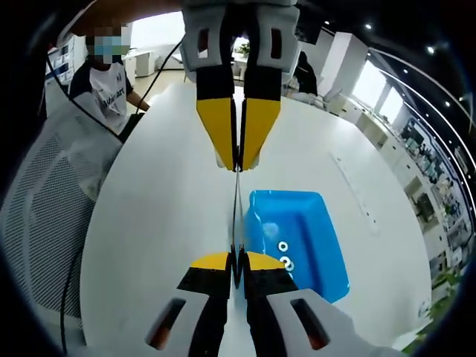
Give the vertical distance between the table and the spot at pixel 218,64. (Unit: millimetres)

197

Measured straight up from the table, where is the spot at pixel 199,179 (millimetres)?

0

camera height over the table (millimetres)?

211

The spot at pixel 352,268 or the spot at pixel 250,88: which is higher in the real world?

spot at pixel 250,88

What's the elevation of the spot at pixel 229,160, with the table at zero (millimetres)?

144

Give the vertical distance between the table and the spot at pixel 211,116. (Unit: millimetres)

168

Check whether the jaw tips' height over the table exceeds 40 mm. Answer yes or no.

Yes.

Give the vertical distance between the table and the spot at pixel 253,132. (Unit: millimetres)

164

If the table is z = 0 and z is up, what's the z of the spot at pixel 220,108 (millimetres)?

173

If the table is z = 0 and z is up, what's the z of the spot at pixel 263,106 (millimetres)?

179

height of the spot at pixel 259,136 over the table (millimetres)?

162

